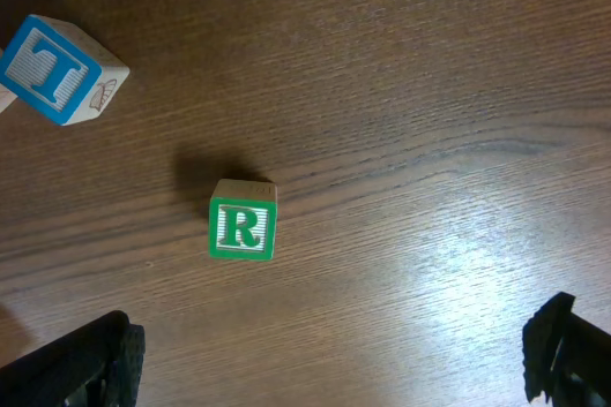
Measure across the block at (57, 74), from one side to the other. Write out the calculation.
Physical size ≈ 3.8 cm
Opposite edges: (34, 107), (86, 34)
Size in pixels = √((86 − 34)² + (107 − 34)²) = 90 px
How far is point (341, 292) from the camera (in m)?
0.23
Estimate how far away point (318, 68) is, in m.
0.18
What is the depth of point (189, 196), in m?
0.20
